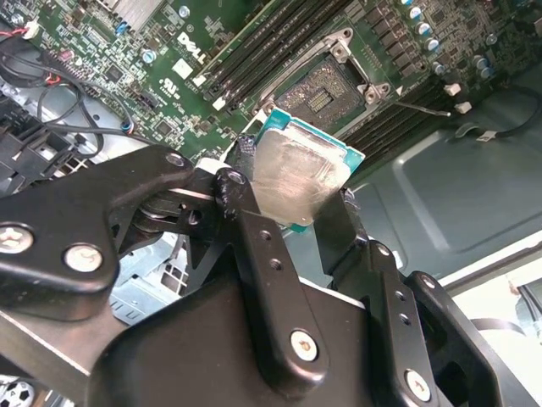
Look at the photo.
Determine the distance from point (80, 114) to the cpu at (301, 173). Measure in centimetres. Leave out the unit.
24.6
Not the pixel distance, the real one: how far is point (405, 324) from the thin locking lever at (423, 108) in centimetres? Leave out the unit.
25.2
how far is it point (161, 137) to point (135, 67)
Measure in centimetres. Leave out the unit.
6.3
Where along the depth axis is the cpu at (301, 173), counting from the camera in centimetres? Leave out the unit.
14.4
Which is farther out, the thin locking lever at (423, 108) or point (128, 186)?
thin locking lever at (423, 108)
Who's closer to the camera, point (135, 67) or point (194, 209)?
point (194, 209)
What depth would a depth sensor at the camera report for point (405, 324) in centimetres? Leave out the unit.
8.3
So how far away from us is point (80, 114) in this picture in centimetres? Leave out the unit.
29.6
